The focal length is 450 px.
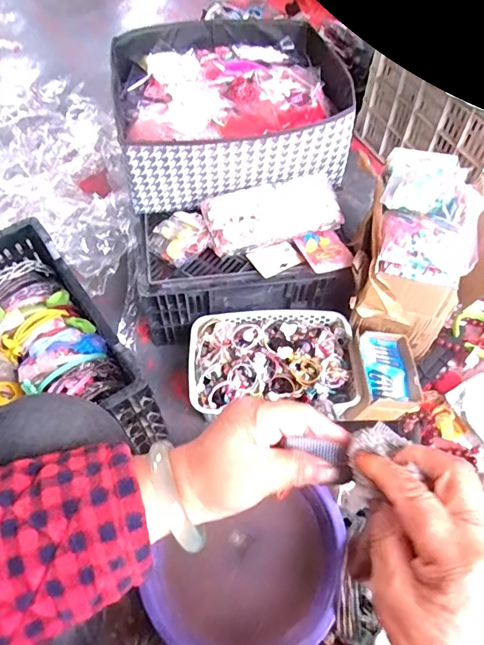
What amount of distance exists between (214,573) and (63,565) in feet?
2.003

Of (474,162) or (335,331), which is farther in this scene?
(474,162)

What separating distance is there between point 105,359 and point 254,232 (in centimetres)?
33.2

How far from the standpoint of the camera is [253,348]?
81.5 centimetres

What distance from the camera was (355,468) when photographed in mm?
280

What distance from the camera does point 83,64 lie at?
159.4cm

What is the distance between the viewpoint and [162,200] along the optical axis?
2.729ft

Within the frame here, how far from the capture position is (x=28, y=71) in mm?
1467

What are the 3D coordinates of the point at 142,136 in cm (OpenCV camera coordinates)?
(-16.5, -31.0, 75.4)

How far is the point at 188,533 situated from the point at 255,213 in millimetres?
587

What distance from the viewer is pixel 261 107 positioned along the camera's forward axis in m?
0.784

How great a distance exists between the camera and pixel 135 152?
71.9 centimetres

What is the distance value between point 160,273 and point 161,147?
22.6cm

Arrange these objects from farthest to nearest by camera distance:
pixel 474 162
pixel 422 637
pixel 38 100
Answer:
pixel 38 100 → pixel 474 162 → pixel 422 637

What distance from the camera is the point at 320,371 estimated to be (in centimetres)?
79.8

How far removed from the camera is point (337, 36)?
1.469 metres

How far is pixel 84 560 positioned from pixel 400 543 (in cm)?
18.0

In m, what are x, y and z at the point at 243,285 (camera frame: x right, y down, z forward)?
(0.004, -0.065, 0.806)

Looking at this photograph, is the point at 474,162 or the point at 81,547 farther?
the point at 474,162

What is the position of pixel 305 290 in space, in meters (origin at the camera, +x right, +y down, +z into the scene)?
(0.121, -0.060, 0.863)

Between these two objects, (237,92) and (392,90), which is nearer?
(237,92)

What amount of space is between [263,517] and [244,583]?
0.383 ft

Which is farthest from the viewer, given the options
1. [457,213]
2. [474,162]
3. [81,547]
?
[474,162]
